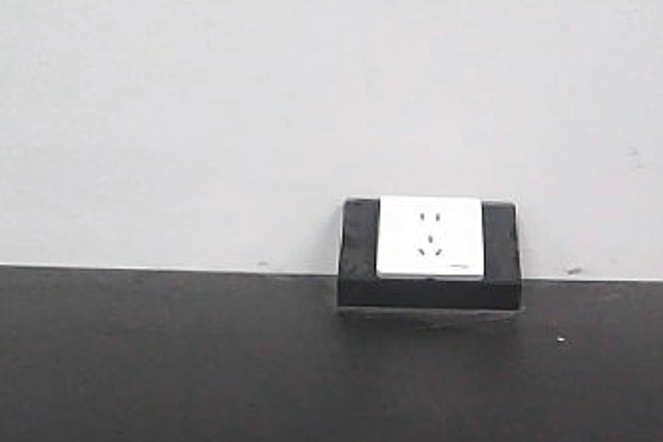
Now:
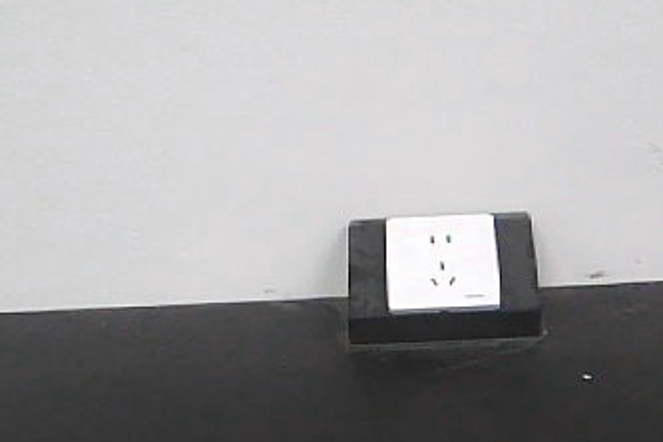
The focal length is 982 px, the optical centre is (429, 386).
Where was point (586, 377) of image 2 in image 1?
[560, 339]
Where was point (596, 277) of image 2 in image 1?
[573, 273]
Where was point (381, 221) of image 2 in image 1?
[375, 200]
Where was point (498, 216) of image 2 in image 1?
[486, 203]
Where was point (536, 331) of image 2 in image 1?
[515, 305]
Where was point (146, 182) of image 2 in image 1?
[157, 146]
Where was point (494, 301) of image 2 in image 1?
[478, 272]
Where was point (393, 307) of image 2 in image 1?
[381, 271]
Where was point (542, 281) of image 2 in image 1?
[523, 268]
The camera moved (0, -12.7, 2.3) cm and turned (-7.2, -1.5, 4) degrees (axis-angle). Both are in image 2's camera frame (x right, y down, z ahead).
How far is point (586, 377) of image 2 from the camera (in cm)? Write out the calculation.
In image 1: (560, 339)
Lens distortion: small
Without the rotation = (560, 339) rotated by (7.2, 1.5, -4) degrees = (580, 203)
Parallax in y = 203 - 377 = -174 px
Pixels from centre = 203 - 386 = -183 px
Depth = (focal length × move down - pixels from centre × move ahead) / parallax = (982 × (-12.7) - (-183) × 2.3) / (-174) = (-12471.4 - (-420.9)) / (-174) = -12050.5 / (-174) = 69.3 cm
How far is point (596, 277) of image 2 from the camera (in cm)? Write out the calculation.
In image 1: (573, 273)
Lens distortion: small
Without the rotation = (573, 273) rotated by (7.2, 1.5, -4) degrees = (590, 134)
Parallax in y = 134 - 277 = -143 px
Pixels from centre = 134 - 386 = -252 px
Depth = (focal length × move down - pixels from centre × move ahead) / parallax = (982 × (-12.7) - (-252) × 2.3) / (-143) = (-12471.4 - (-579.6)) / (-143) = -11891.8 / (-143) = 83.2 cm
